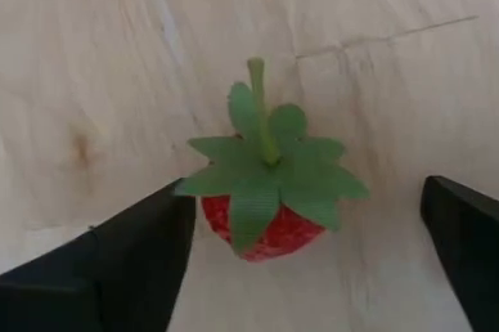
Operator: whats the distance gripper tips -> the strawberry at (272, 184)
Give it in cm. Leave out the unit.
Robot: 2
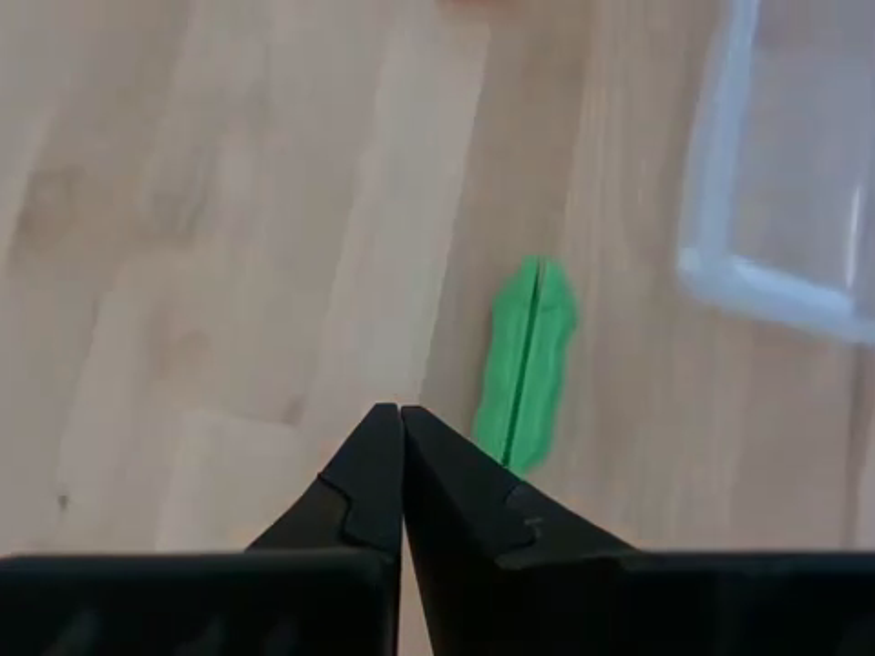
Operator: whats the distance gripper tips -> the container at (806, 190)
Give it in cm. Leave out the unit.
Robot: 27
